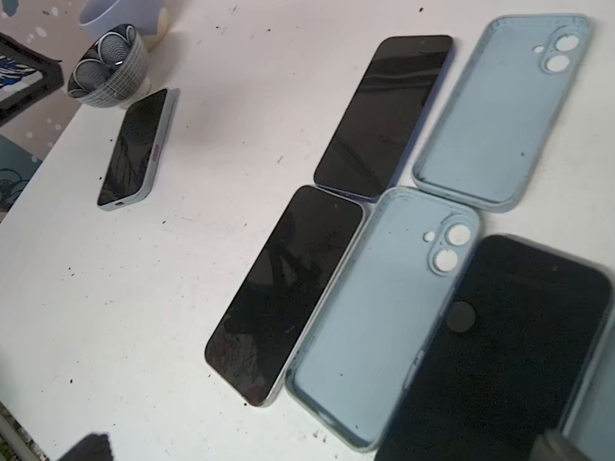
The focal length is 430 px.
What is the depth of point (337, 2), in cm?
46.1
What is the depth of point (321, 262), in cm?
30.2
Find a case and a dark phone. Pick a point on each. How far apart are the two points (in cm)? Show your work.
Case: at (474, 165), depth ~ 28.9 cm
Dark phone: at (500, 370), depth ~ 22.3 cm
Gap in the image plane ~ 10.7 cm
Depth gap = 28.9 - 22.3 = 6.6 cm
Straight-line distance = sqrt(gap in the image plane**2 + depth gap**2) = sqrt(10.7**2 + 6.6**2) = 12.6 cm
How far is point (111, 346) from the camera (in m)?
0.371
